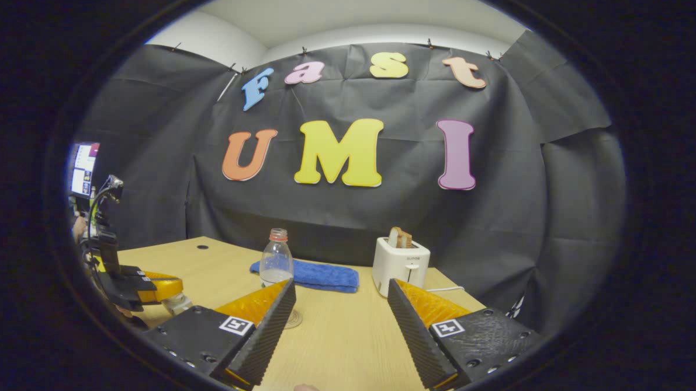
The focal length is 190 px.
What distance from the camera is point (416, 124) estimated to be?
27.26 inches

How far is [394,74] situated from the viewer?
77.0 centimetres

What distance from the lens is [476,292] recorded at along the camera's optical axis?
52.7cm

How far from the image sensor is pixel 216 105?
1.06 m

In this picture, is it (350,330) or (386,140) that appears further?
(386,140)

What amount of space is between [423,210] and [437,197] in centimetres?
7.4

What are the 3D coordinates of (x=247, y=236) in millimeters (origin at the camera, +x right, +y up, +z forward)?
(-496, -228, 813)

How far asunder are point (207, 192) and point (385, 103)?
112.4 cm

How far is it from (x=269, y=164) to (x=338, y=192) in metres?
0.39

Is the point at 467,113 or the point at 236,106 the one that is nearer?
the point at 467,113

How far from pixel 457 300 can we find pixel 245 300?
0.56m

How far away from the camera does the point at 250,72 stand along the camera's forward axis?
1.07 m

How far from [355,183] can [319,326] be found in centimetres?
56.4

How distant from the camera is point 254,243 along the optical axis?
80.1cm

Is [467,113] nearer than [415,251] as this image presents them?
No

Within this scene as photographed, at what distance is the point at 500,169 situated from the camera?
1.785ft

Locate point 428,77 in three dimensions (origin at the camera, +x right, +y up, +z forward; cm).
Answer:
(41.5, 69.5, 71.9)

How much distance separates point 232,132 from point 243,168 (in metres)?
0.35

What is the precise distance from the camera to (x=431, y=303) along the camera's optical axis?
0.304ft

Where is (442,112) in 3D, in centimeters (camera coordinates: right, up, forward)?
(40.6, 41.0, 66.6)

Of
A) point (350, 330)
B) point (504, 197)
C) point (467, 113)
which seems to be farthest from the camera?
point (467, 113)

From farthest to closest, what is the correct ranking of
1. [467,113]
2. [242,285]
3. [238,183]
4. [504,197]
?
[238,183] > [467,113] > [504,197] > [242,285]

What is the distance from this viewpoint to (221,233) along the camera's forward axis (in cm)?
86.2
